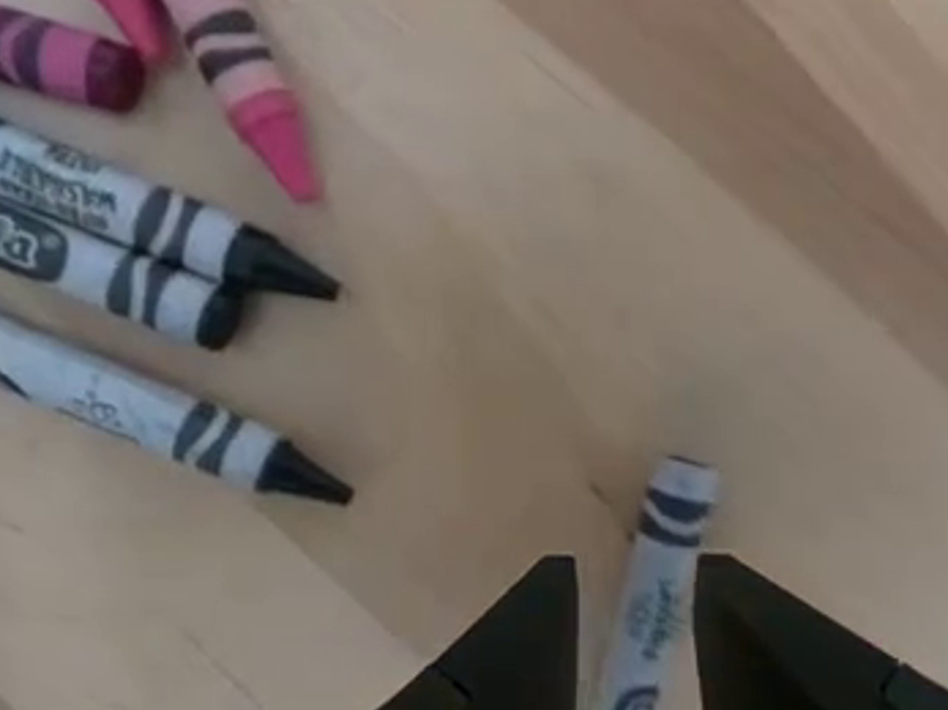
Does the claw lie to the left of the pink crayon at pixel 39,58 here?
No.

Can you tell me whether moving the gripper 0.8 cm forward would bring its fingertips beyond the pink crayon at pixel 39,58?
No.

